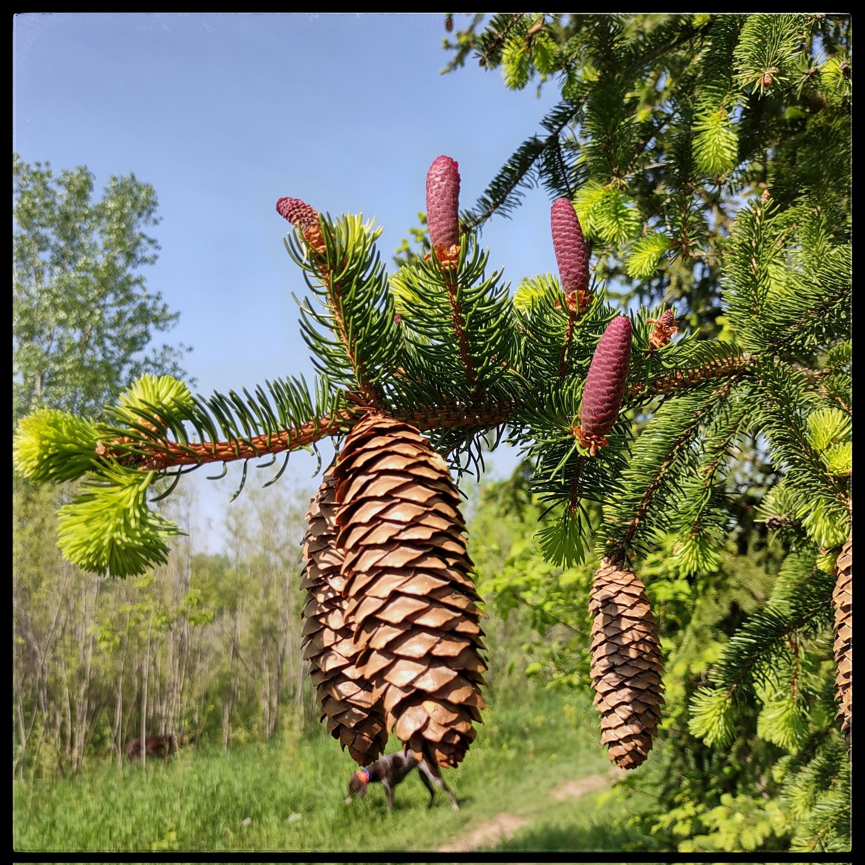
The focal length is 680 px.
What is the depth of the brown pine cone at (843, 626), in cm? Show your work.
Endpoints: (849, 532), (848, 746)
True size ≈ 12.8 cm
Size in the image = √((849 - 848)² + (746 - 532)²) = 214 px
Depth = focal length × true size / size in the image = 680 × 12.8 / 214 = 40.7 cm
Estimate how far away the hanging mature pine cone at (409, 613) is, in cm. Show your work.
Endpoints: (380, 413), (431, 761)
True size ≈ 13.7 cm
Size in the image = √((431 - 380)² + (761 - 413)²) = 352 px
Depth = focal length × true size / size in the image = 680 × 13.7 / 352 = 26.5 cm
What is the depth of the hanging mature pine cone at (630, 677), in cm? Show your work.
Endpoints: (621, 567), (629, 768)
True size ≈ 12.3 cm
Size in the image = √((629 - 621)² + (768 - 567)²) = 201 px
Depth = focal length × true size / size in the image = 680 × 12.3 / 201 = 41.6 cm
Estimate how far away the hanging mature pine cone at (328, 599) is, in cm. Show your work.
Endpoints: (315, 493), (371, 763)
True size ≈ 12.4 cm
Size in the image = √((371 - 315)² + (763 - 493)²) = 276 px
Depth = focal length × true size / size in the image = 680 × 12.4 / 276 = 30.6 cm
